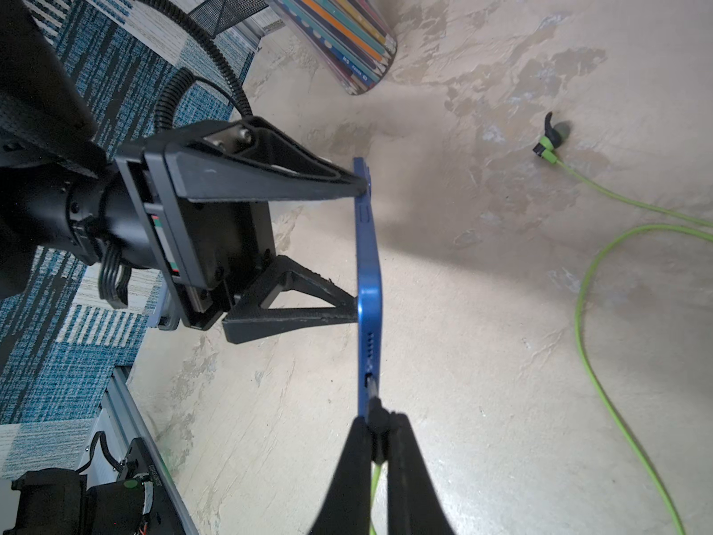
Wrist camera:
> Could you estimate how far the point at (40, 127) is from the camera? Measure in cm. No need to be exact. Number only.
15
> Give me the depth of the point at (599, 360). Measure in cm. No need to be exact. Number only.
17
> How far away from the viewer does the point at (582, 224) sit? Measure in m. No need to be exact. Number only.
0.20
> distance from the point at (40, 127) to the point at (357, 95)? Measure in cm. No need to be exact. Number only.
32
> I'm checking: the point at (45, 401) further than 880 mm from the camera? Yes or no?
no
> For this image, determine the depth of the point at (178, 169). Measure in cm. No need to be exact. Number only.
14
